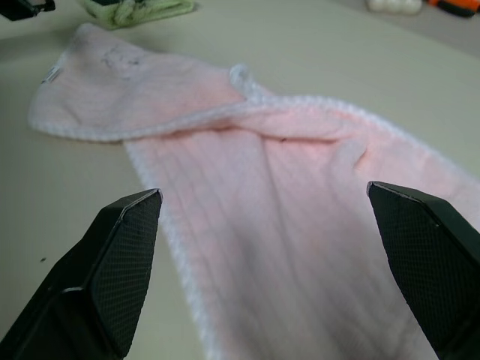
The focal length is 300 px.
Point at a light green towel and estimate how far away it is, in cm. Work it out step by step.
Location: (124, 13)
Edges: (90, 14), (183, 14)
Apparent size = 183 - 90 = 93 px
True size ≈ 13.6 cm
Distance from the camera = focal length * true size / apparent size = 300 * 13.6 / 93 = 43.9 cm
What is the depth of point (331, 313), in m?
0.164
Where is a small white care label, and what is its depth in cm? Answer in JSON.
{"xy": [55, 70], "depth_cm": 34.0}
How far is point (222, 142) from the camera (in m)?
0.254
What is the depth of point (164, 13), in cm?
45.3
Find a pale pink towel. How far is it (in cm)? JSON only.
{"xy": [262, 174], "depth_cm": 22.9}
